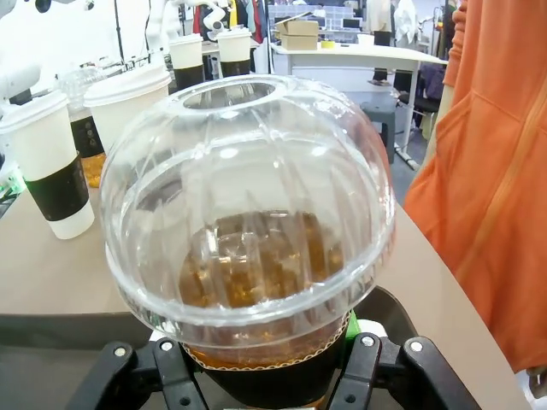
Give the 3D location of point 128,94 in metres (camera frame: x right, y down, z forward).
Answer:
(-0.123, -0.101, 0.228)

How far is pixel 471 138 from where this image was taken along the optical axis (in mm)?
286

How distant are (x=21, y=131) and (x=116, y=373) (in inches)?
11.10

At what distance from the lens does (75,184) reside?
302 millimetres

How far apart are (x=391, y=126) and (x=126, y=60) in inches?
90.33

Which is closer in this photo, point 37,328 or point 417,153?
point 37,328

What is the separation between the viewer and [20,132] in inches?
8.91

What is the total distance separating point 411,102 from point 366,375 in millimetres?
2504

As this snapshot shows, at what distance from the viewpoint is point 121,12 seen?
2.012m

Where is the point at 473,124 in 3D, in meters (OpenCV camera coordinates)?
(0.218, -0.098, 0.281)

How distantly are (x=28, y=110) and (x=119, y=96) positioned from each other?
11.0cm

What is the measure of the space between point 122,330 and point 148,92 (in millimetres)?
197

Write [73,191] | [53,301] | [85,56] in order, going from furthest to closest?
[85,56] → [73,191] → [53,301]

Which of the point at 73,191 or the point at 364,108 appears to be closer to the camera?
the point at 73,191

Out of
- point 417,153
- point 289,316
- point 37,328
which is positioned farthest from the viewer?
point 417,153

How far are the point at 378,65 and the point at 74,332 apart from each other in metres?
2.145

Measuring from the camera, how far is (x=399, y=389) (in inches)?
3.56

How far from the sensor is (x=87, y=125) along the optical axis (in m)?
0.355

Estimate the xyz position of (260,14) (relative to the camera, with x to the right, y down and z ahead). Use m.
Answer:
(-0.190, -2.674, 3.572)

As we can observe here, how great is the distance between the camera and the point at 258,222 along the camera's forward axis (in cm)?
7.7

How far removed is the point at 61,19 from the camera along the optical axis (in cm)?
166.0

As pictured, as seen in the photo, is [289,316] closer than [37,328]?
Yes

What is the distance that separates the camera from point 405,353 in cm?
8.8
